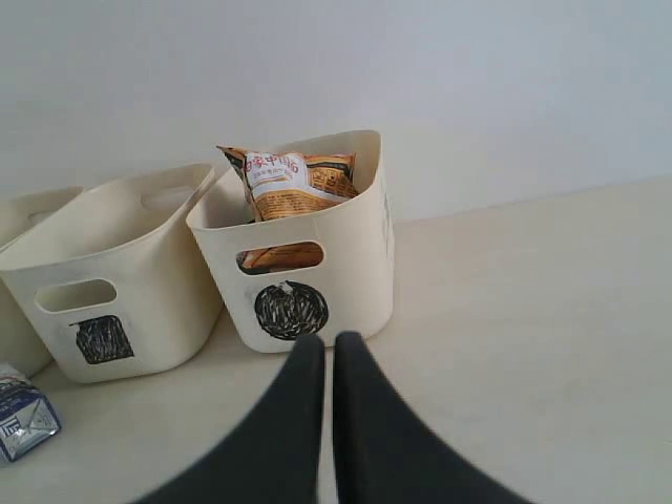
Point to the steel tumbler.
Not in frame
Estimate depth: the point at x=193, y=158. Use millimetres. Leave out the unit.
683
Tell me the distance from the viewpoint to the point at x=62, y=145. Use millimetres. Leave out the unit.
688
